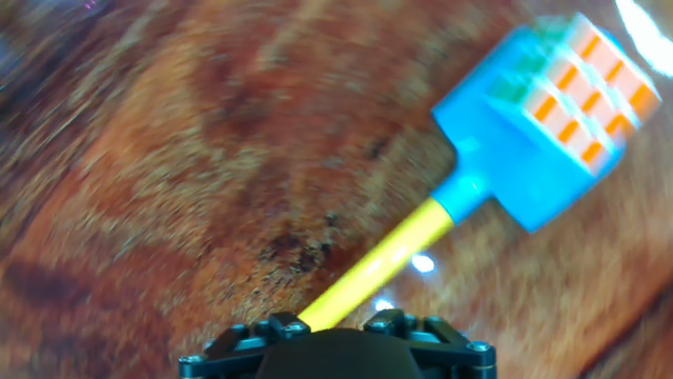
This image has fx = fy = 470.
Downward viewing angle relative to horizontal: 85 deg
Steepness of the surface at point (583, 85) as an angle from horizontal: 8 deg
